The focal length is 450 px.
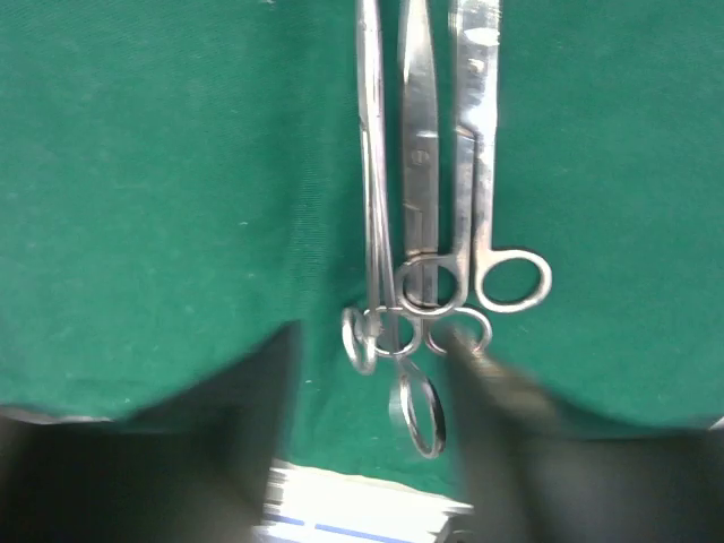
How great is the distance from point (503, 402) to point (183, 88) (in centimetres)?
12.3

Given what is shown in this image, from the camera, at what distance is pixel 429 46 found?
0.385ft

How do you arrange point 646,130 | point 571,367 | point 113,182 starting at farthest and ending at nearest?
point 571,367, point 113,182, point 646,130

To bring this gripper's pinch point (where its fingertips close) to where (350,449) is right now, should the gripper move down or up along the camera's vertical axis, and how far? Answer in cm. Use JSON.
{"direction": "down", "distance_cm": 7.2}

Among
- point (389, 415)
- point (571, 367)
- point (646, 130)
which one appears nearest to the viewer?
point (646, 130)

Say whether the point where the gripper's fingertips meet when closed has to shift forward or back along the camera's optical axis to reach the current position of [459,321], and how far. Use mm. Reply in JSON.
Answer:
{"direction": "forward", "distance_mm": 23}

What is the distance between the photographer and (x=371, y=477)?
24.9cm

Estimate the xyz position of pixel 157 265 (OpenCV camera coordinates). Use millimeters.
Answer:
(-84, -5, 174)

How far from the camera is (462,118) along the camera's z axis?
0.127 m

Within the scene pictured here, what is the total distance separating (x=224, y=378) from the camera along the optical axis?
0.096m

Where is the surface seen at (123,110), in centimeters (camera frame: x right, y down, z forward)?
(-7.7, -5.3, 13.8)

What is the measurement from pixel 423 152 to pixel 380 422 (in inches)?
5.39

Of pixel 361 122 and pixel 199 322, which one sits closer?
pixel 361 122

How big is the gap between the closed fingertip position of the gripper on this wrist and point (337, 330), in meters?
0.036

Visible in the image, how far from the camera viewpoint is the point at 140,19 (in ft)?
0.399

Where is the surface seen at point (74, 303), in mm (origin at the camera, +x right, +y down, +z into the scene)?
(-130, 11, 193)

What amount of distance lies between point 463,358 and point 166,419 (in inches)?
2.63

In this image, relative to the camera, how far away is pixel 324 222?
0.503 ft

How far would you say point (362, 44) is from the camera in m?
0.119

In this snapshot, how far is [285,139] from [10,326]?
17.2cm

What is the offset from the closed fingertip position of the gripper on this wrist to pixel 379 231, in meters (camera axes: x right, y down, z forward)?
(0.004, -0.034, 0.002)

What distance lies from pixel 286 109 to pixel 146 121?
1.83 inches

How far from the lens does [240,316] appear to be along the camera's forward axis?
18.5 centimetres

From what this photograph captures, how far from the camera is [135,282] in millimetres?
181

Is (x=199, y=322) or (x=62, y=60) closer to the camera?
(x=62, y=60)

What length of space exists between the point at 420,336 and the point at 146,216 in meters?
0.113
